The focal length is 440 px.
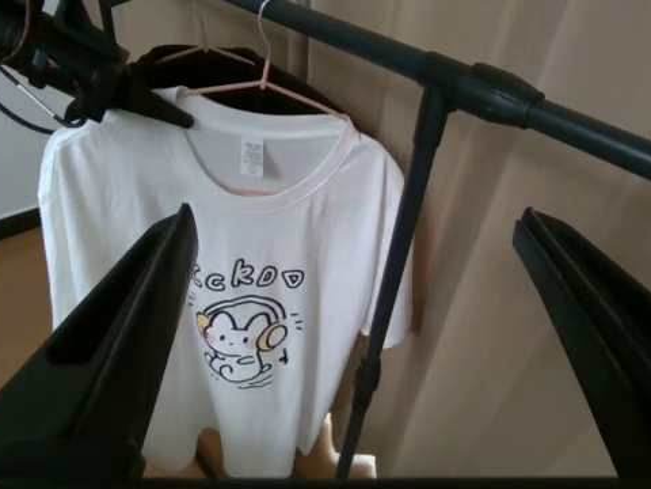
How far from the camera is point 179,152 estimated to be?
0.581 metres

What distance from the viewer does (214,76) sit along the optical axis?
1.951 ft

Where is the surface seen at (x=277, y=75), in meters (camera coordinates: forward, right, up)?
(0.605, -0.066, 0.234)

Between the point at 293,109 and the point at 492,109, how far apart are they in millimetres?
381

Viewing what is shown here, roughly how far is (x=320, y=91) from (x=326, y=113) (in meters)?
0.078

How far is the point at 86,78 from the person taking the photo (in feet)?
1.490

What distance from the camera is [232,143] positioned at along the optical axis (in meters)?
0.574

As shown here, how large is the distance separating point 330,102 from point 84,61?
316 millimetres

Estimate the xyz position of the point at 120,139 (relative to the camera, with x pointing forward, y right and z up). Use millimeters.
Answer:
(555, -261, 134)

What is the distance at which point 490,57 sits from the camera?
1.469 feet

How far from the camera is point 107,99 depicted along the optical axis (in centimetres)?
47.7

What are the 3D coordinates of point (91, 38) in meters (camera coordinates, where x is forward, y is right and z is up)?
(0.444, -0.239, 0.211)

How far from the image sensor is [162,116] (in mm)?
533

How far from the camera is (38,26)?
41.6cm

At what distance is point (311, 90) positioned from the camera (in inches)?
24.29
